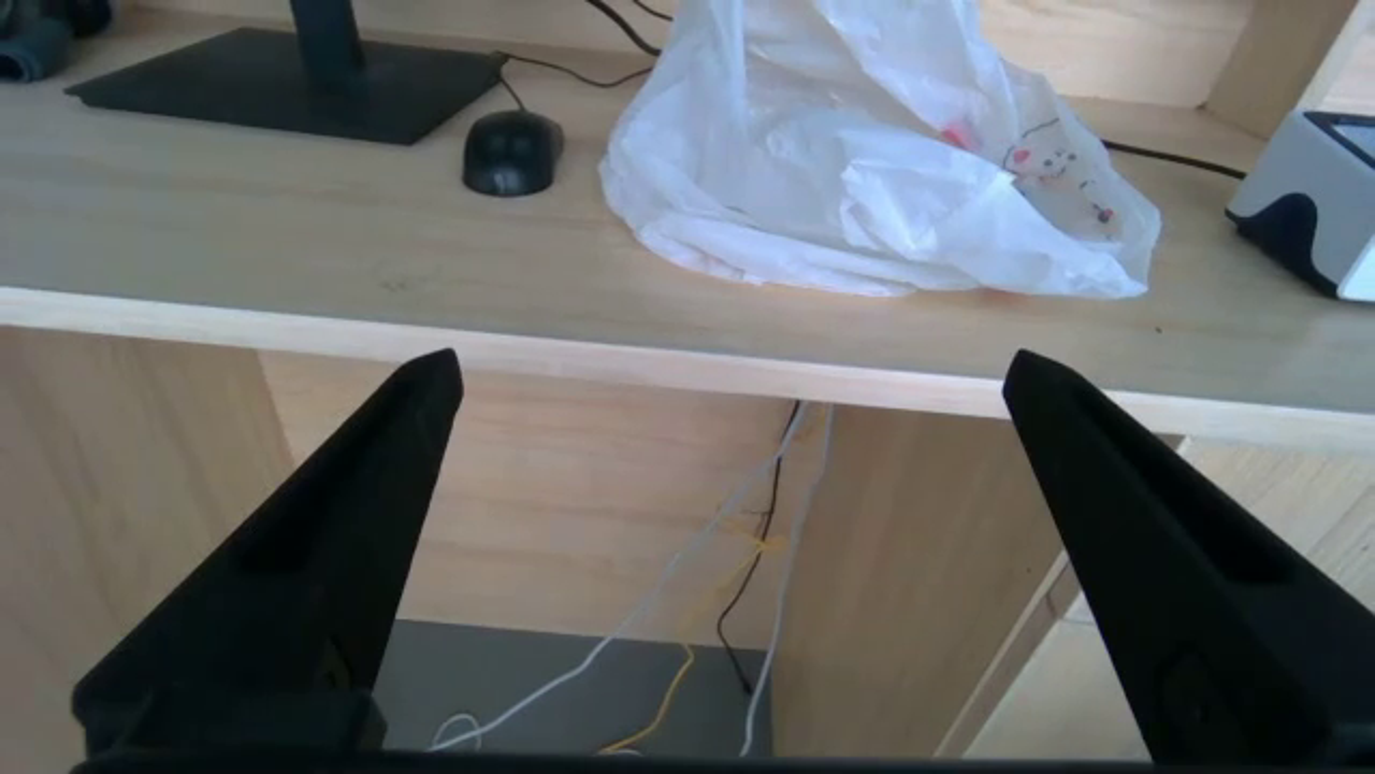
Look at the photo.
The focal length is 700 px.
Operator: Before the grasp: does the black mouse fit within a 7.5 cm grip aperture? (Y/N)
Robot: Y
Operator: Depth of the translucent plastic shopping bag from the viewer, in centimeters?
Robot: 24.3 cm
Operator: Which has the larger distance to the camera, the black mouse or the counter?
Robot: the black mouse
